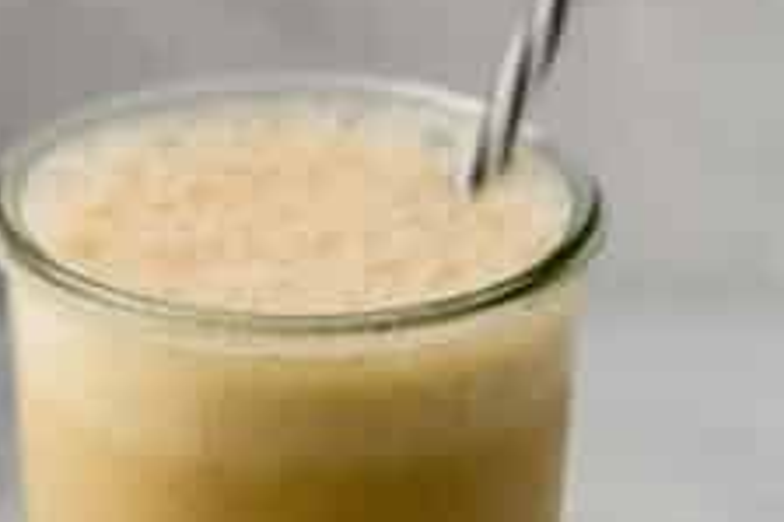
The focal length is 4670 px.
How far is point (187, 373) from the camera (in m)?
0.649
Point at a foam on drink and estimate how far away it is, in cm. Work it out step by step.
Position in the image: (292, 211)
Endpoints: (26, 204), (565, 218)
Span in the image = sqrt((565 - 26)**2 + (218 - 204)**2) = 539 px
Physical span ~ 7.8 cm
Depth = focal length * physical span / span in the image = 4670 * 7.8 / 539 = 67.6 cm
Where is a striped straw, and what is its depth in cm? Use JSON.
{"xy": [530, 54], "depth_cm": 66.8}
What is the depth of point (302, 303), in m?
0.651
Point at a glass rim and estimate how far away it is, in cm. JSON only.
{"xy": [274, 324], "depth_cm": 63.9}
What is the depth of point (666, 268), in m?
0.901
